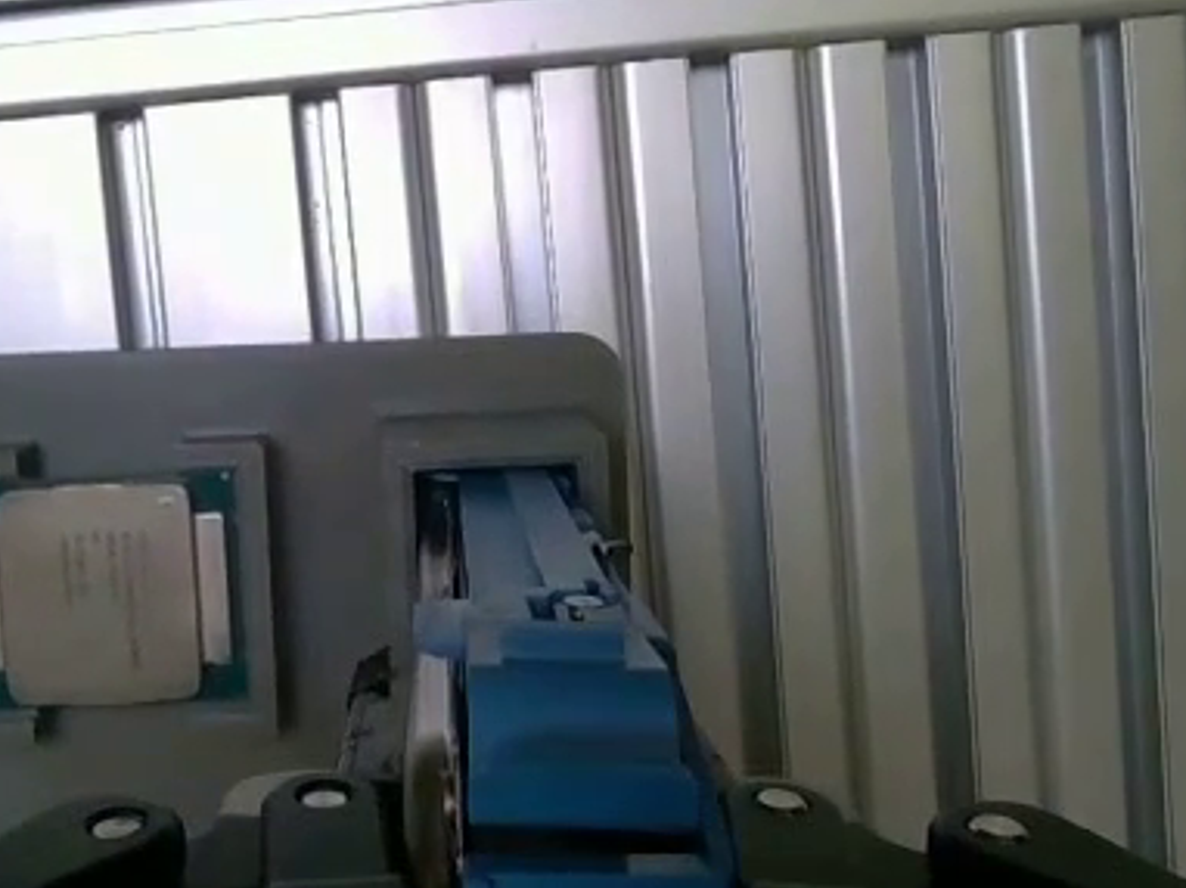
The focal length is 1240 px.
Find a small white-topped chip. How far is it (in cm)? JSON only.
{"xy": [97, 566], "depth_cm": 23.0}
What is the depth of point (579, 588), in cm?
14.2
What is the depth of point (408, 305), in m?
0.249
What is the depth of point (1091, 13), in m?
0.251
